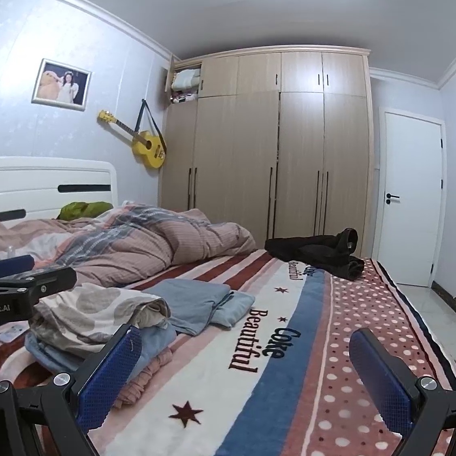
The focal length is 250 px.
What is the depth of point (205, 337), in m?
0.540
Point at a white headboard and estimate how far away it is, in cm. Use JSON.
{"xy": [47, 189], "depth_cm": 120.1}
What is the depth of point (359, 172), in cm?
192.2
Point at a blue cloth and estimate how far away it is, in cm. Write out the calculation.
Position in the image: (236, 305)
Edge pixels: (223, 300), (242, 317)
Size in the image = sqrt((242 - 223)**2 + (317 - 300)**2) = 25 px
Actual size ~ 7.0 cm
Distance = focal length * actual size / size in the image = 250 * 7.0 / 25 = 70.0 cm
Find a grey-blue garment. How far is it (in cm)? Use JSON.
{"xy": [193, 301], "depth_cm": 63.1}
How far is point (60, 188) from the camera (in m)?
1.307
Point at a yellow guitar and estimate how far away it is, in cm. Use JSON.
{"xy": [148, 148], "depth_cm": 220.7}
